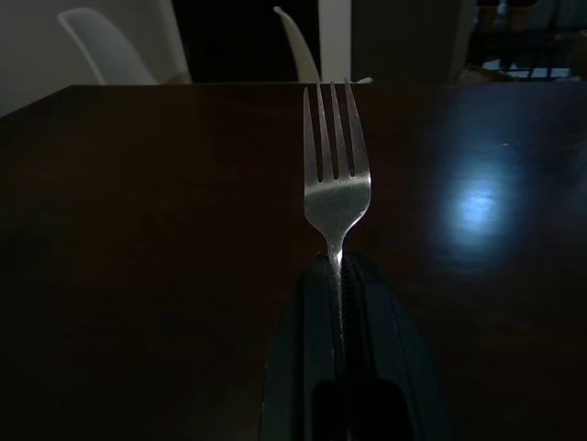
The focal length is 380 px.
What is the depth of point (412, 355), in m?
0.073
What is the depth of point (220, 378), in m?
0.186
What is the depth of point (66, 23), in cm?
103.5
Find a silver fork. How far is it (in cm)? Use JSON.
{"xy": [337, 201], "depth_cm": 12.3}
